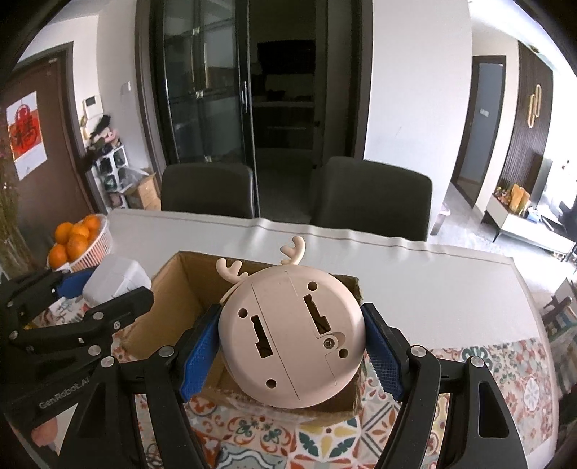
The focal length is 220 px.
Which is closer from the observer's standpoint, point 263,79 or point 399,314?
point 399,314

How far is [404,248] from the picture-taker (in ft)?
1.629

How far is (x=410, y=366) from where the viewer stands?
0.220 ft

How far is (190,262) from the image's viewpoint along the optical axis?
0.270 meters

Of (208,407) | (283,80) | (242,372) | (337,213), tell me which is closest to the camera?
(242,372)

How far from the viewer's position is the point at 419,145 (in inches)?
41.04

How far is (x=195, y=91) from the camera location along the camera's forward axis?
45.11 inches

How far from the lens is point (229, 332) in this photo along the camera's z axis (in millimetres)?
90

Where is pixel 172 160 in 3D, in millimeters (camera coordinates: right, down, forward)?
(-975, -721, 1531)

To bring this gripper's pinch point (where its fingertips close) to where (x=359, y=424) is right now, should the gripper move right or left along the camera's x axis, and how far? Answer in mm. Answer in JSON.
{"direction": "right", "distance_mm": 92}

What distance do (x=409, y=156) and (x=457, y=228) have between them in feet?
4.198

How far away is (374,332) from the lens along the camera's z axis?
0.089 meters

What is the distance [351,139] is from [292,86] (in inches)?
75.39

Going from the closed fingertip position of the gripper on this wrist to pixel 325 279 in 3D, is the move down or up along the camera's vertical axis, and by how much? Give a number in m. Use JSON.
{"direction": "up", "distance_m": 0.022}

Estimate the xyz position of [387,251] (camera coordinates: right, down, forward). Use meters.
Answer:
(0.223, 0.007, 0.488)

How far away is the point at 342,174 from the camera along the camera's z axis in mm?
650

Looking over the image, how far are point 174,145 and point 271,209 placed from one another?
1005 mm

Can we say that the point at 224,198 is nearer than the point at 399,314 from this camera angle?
No

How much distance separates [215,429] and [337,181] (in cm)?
68.4

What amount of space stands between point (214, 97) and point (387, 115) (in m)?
1.101

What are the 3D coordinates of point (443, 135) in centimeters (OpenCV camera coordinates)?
(89.0, -66.3, 95.5)

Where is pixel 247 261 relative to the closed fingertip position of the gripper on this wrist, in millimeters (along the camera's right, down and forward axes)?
(-53, -21, 127)

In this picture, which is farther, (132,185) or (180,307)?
(132,185)

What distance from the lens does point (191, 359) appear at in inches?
2.76

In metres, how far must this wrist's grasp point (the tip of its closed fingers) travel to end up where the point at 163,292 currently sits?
0.202

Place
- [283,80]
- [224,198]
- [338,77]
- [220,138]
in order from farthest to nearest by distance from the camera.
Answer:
[283,80] > [220,138] > [338,77] > [224,198]

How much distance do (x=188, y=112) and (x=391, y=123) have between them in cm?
135.8
